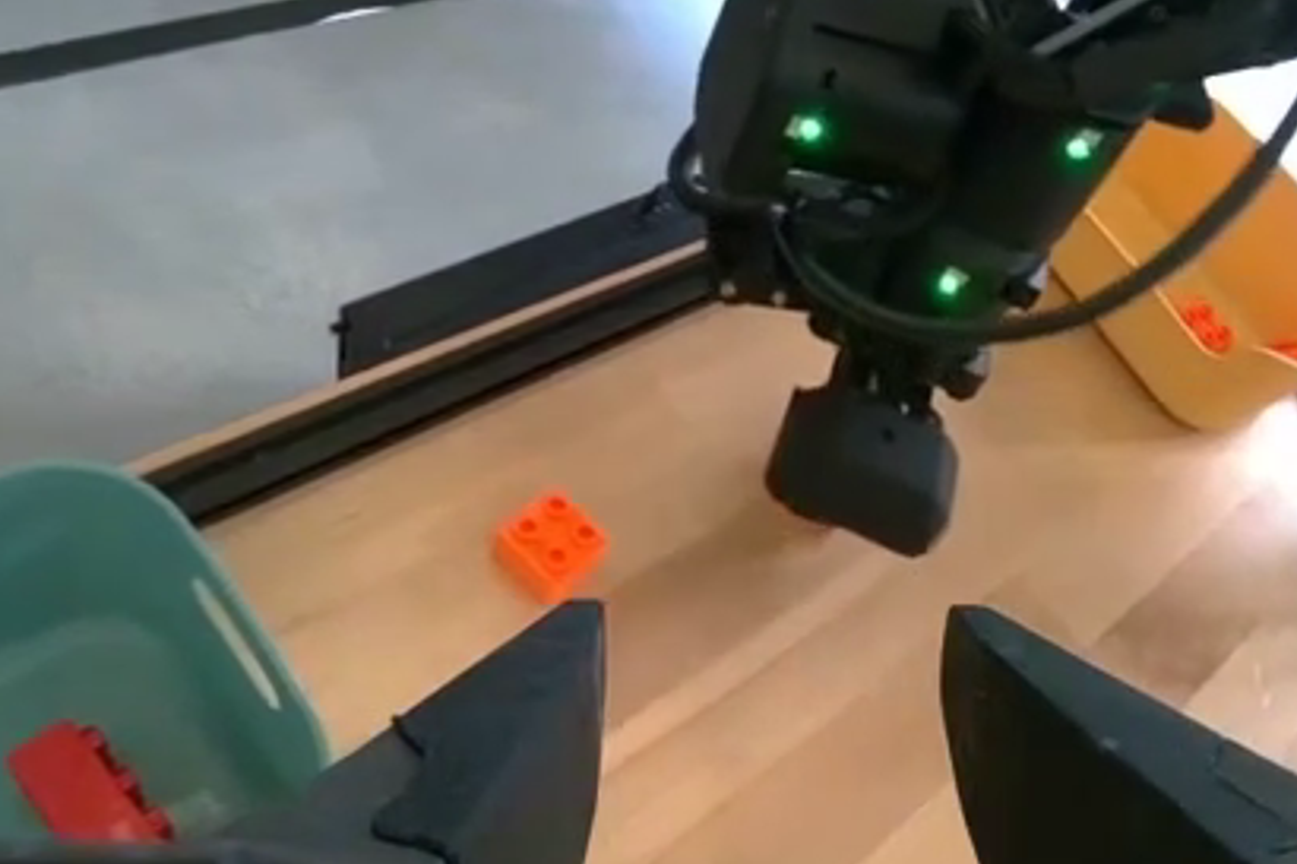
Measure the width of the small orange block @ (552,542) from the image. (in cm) About 4 cm
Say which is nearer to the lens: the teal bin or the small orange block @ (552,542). The teal bin
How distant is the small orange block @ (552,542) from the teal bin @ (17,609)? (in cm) About 18 cm
